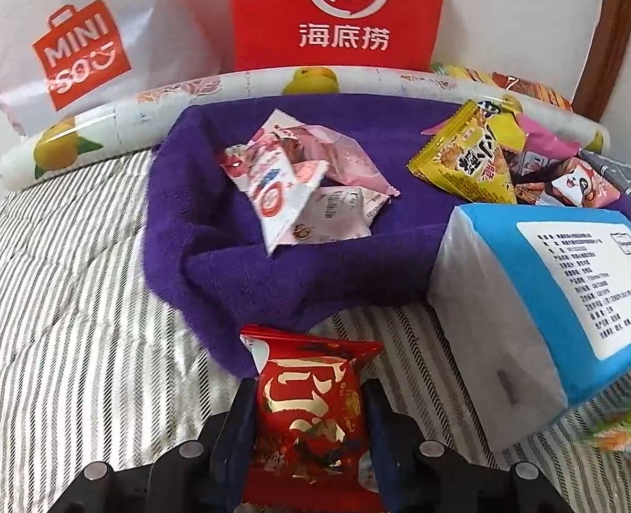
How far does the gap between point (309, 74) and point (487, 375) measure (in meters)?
0.27

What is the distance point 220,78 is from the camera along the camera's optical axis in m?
0.25

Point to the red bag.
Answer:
[340, 0]

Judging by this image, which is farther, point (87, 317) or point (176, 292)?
point (87, 317)

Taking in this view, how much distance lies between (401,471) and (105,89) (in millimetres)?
349

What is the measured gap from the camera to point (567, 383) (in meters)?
0.07

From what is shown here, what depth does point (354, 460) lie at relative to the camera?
0.09m

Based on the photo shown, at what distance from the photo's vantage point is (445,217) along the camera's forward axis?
7.88 inches

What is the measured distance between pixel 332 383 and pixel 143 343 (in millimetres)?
95

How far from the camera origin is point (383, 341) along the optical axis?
0.462ft

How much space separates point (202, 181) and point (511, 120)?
0.743 feet

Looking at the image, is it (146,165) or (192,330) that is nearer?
(192,330)

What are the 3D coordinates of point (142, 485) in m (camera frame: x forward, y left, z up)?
(0.059, 0.044, -0.056)

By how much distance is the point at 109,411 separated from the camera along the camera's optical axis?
109 millimetres

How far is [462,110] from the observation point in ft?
0.62

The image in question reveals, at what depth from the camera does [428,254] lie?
13.8 cm

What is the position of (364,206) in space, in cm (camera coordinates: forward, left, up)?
(18.4, -2.8, 2.9)

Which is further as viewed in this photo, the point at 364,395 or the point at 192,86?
the point at 192,86
